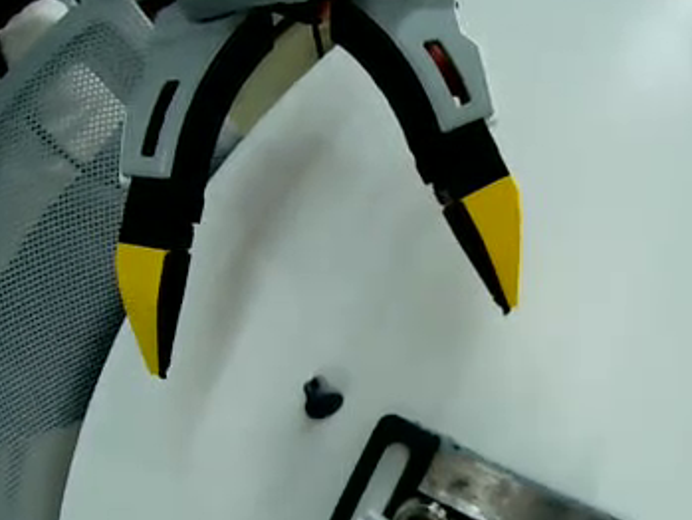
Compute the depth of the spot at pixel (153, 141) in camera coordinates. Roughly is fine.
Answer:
roughly 13 cm
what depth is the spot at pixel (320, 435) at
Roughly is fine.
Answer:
roughly 19 cm
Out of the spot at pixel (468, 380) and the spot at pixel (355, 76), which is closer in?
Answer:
the spot at pixel (468, 380)
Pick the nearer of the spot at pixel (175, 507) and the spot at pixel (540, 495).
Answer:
the spot at pixel (540, 495)
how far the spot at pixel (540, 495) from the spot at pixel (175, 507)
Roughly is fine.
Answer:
roughly 19 cm
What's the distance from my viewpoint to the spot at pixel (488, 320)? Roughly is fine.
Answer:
roughly 19 cm
